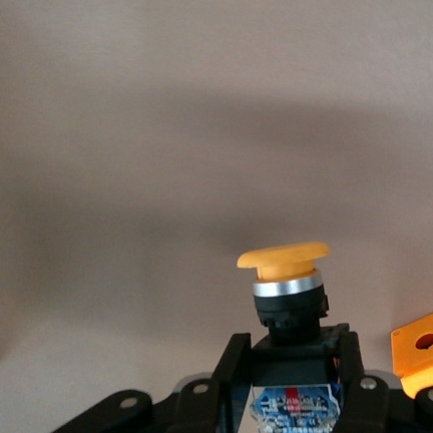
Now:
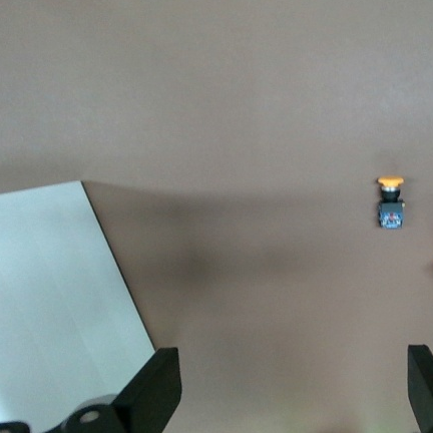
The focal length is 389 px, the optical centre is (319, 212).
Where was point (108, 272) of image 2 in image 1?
out of view
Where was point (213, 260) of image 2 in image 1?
[63, 259]
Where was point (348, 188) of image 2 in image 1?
[271, 200]
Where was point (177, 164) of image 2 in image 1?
[8, 106]
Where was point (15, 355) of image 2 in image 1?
out of view
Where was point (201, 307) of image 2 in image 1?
[45, 318]
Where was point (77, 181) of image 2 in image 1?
out of view
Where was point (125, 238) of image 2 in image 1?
out of view
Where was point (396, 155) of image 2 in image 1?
[358, 163]
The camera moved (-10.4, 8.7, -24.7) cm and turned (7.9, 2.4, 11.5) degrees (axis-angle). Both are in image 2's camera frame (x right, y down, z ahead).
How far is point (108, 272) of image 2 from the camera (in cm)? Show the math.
Same point in image 1: out of view, so can't triangulate
Estimated depth ≈ 62.0 cm
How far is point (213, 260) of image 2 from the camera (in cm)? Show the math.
Same point in image 1: (63, 259)
Lens distortion: small
With the camera's turn undone = (63, 259) rotated by (-7.9, -2.4, -11.5) degrees = (50, 373)
Shift in x = 50 - 213 = -163 px
Pixels from centre = 50 - 319 = -269 px
Depth = (focal length * move right - pixels from centre * move ahead) / shift = (389 * (-10.4) - (-269) * (-24.7)) / (-163) = (-4045.6 - 6644.3) / (-163) = -10689.9 / (-163) = 65.6 cm
